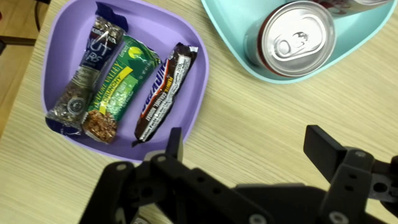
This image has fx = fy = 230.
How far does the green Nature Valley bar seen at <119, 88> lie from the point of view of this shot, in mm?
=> About 262 millimeters
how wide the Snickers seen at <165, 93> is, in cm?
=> About 2.9 centimeters
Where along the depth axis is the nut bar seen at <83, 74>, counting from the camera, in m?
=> About 0.258 meters
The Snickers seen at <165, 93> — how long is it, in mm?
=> About 126 millimeters
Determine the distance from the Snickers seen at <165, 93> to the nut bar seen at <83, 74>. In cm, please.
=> About 9.4 centimeters
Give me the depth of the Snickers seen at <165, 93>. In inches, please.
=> About 10.3 inches
